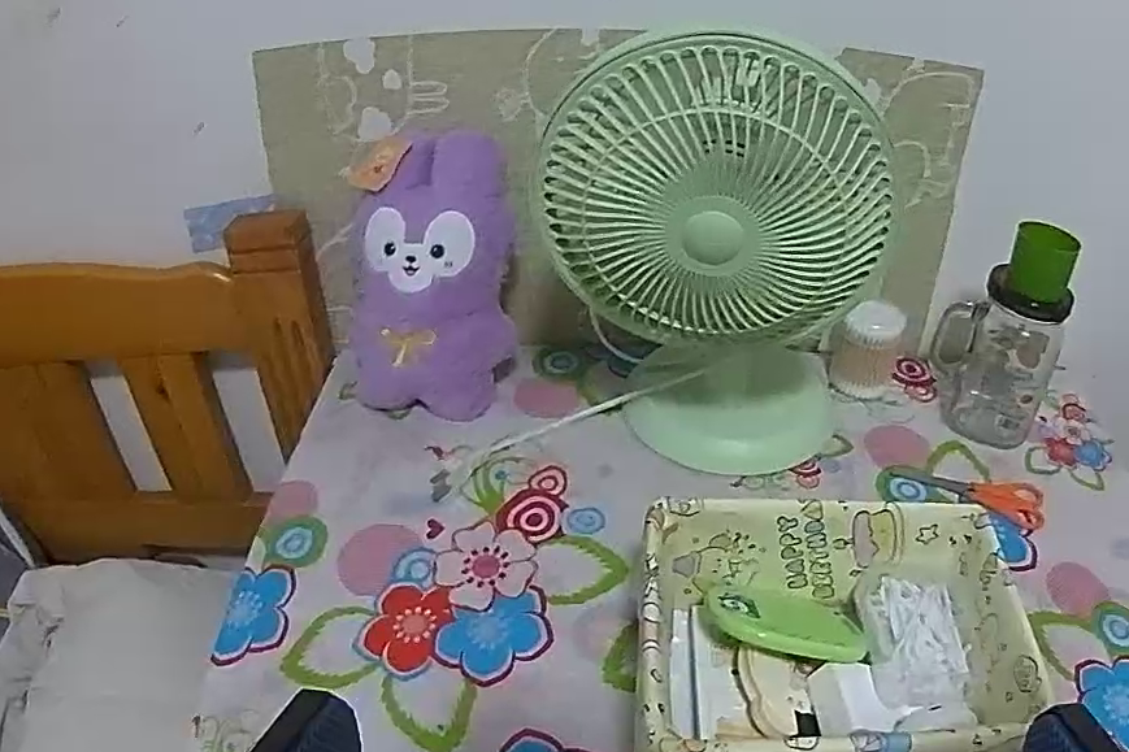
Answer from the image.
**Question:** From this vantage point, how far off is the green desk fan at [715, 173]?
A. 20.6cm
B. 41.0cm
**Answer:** B

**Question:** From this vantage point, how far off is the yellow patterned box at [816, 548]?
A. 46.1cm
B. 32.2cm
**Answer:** A

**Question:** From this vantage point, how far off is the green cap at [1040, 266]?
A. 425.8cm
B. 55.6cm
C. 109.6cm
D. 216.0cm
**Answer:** B

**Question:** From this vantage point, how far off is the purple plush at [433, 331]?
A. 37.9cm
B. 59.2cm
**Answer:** B

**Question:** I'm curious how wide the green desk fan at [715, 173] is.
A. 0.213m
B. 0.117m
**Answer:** A

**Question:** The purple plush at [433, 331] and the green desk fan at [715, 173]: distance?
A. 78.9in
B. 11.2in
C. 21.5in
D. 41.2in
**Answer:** B

